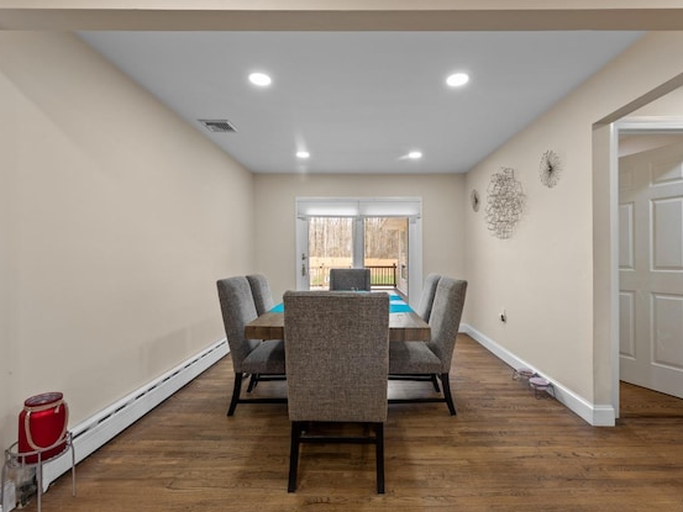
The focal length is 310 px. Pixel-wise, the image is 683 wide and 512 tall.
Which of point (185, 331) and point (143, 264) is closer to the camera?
point (143, 264)

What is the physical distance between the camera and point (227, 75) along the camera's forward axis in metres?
2.16

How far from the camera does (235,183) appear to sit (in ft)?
13.4

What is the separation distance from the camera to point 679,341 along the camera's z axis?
232 cm

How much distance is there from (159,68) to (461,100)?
215cm

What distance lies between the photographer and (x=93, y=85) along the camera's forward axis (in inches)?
77.6

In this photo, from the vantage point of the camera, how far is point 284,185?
15.6 ft

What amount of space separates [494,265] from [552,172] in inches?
57.3

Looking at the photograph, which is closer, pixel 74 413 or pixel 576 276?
pixel 74 413

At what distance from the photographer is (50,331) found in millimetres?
1697

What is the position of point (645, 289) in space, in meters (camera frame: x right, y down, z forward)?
(2.64, 0.29, 2.53)

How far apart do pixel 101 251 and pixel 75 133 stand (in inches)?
26.8

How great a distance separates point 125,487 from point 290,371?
1.07m

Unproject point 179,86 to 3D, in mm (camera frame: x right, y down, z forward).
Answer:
(-1168, -1235, 2345)

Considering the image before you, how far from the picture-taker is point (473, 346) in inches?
155

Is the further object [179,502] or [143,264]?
[143,264]

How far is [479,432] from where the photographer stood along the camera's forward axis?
200 cm

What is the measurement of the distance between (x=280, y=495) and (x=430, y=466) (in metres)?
0.81

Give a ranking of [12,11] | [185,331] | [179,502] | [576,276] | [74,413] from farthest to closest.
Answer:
[185,331]
[576,276]
[74,413]
[179,502]
[12,11]

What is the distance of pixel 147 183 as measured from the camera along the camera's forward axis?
2.44 meters

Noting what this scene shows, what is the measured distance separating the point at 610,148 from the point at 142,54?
121 inches

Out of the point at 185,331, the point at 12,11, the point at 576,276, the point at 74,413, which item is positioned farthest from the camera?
the point at 185,331

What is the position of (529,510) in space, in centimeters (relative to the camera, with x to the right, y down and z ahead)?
(88, 119, 139)
